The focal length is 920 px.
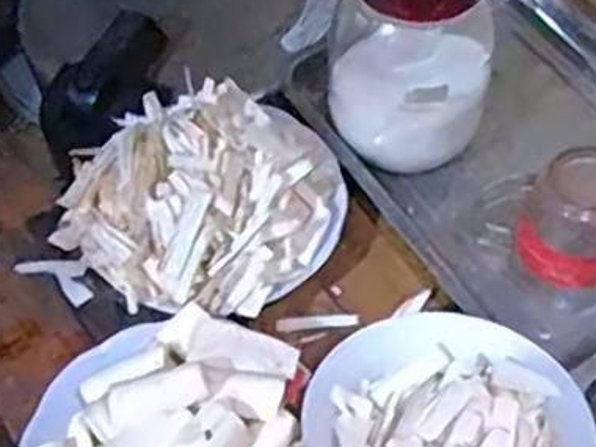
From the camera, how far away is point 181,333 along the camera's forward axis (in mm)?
662

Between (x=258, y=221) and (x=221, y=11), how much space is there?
47.8 centimetres

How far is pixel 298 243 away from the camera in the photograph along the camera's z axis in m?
0.71

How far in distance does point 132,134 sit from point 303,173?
156 mm

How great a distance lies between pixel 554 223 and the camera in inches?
26.08

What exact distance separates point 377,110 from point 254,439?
295 mm

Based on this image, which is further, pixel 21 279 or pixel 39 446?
pixel 21 279

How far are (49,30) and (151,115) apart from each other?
34.1cm

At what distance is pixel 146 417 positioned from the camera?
612 mm

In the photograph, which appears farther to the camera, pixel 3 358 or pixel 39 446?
pixel 3 358

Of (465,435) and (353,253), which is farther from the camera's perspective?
(353,253)

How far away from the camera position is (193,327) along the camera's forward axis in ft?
2.17

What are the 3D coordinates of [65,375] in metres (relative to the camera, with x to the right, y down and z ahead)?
(-0.164, 0.107, 0.654)

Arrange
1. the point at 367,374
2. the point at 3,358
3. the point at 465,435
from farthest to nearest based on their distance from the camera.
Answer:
the point at 3,358
the point at 367,374
the point at 465,435

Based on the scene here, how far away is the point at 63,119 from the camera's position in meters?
0.90

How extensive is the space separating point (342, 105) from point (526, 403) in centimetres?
29.3

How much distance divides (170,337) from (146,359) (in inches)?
0.99

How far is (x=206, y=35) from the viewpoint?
109.2 centimetres

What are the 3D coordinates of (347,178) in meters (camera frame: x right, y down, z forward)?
(0.040, -0.037, 0.750)

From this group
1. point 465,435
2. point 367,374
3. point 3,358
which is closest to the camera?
point 465,435

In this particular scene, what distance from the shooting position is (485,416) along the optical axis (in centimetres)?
58.4

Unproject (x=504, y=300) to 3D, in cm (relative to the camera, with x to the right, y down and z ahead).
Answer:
(17.0, 6.3, 74.9)

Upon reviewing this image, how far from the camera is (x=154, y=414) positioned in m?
0.61
